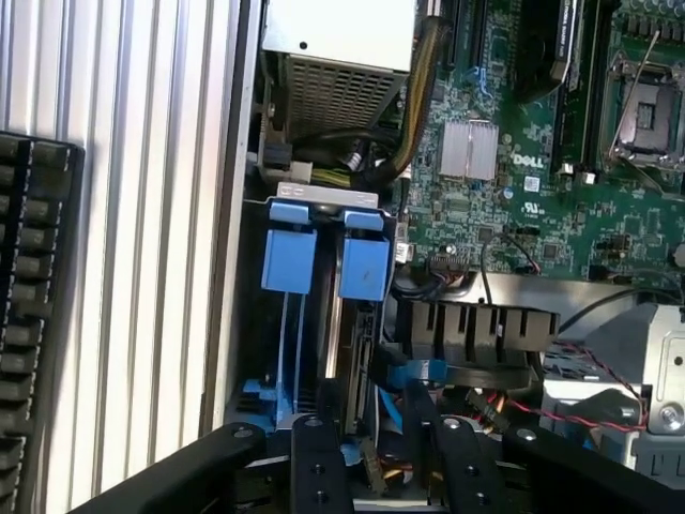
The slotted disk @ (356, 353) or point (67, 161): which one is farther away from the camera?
Probably point (67, 161).
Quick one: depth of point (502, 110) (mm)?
I'd say 338 millimetres.
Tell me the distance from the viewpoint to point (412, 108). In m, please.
Its depth is about 0.250 metres.
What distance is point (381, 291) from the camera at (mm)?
Approximately 190 millimetres.
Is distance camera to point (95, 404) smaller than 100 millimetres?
no
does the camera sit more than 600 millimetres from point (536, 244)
no
